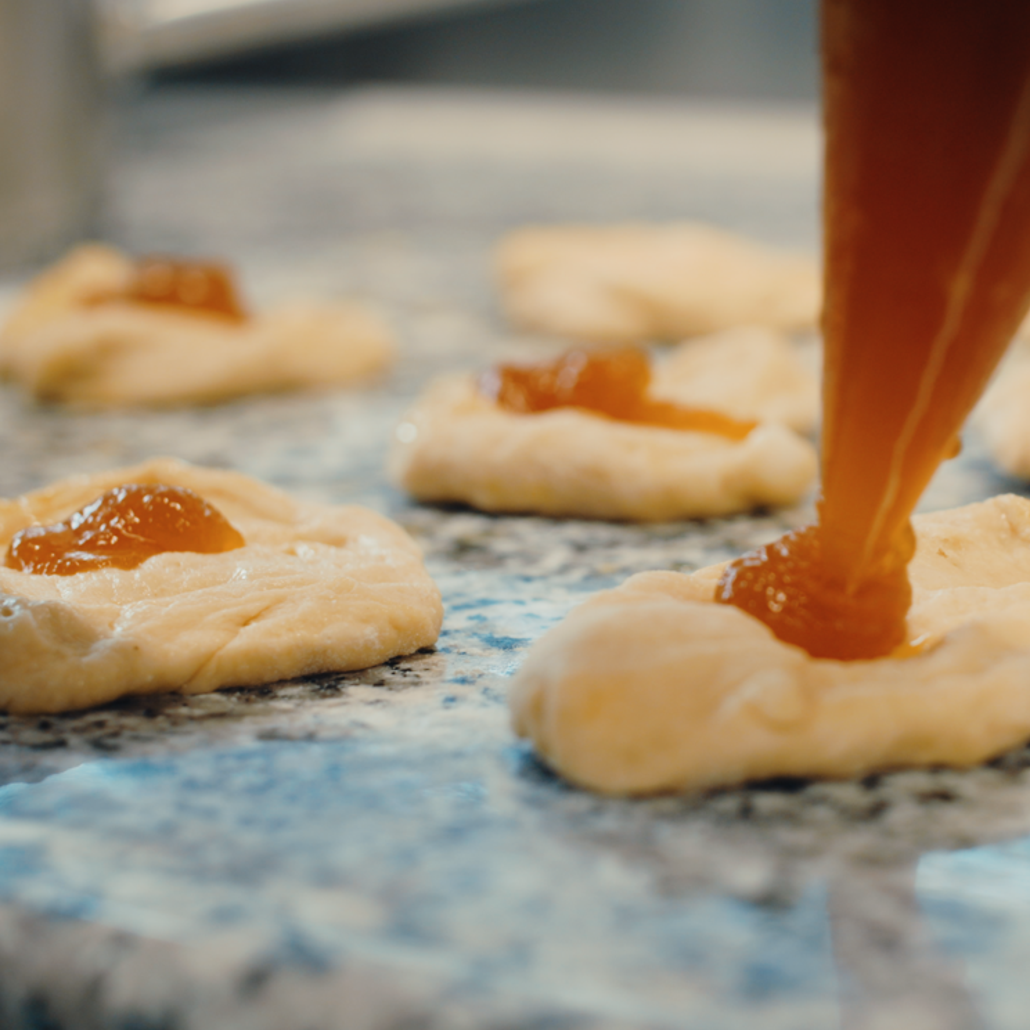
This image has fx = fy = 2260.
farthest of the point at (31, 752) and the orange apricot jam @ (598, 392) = The orange apricot jam @ (598, 392).
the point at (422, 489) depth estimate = 38.4 centimetres.
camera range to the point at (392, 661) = 30.9 centimetres.
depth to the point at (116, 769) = 27.4 centimetres.
